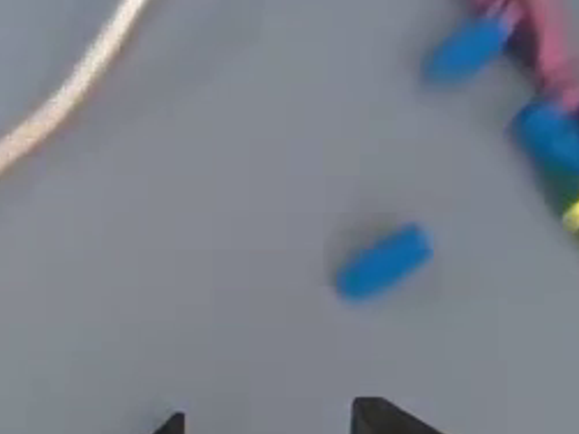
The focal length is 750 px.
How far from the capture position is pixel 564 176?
0.216 m

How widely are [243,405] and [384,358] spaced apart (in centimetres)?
3.9

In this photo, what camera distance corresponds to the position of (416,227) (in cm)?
19.8

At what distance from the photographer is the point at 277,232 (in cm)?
19.8

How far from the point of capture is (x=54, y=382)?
177 mm

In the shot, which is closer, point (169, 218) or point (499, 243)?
point (169, 218)

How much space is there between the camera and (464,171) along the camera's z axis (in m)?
0.214

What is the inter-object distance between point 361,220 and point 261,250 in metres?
0.028

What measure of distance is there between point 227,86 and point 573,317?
112 millimetres

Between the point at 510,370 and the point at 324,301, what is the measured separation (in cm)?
5.4

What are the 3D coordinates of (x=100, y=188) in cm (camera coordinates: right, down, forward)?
(-4.9, -0.7, 18.9)

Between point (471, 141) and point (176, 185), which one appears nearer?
point (176, 185)

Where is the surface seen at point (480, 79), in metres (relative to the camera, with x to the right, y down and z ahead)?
(0.051, -0.037, 0.220)

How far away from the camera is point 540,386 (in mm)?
207

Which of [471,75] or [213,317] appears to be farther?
[471,75]

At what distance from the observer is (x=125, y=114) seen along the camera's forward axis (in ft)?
0.638

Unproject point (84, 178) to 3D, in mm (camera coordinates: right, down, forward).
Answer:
(-53, -10, 189)

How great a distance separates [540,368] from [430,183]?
58 mm

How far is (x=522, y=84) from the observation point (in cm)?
22.3

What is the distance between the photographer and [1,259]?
0.180 meters
